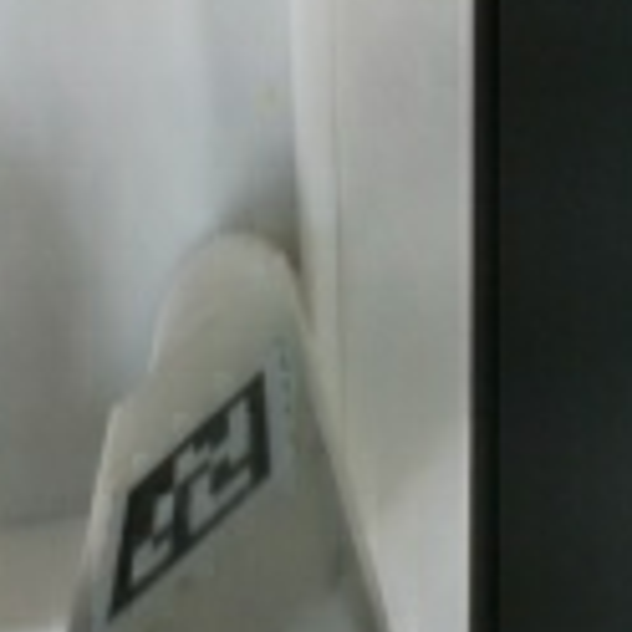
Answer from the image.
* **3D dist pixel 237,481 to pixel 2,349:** 74 millimetres
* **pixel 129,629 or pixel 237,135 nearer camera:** pixel 129,629
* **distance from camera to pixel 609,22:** 150 millimetres
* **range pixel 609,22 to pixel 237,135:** 68 millimetres
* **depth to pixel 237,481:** 84 millimetres
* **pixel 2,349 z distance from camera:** 141 millimetres
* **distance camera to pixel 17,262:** 139 millimetres
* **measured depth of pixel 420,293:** 122 millimetres
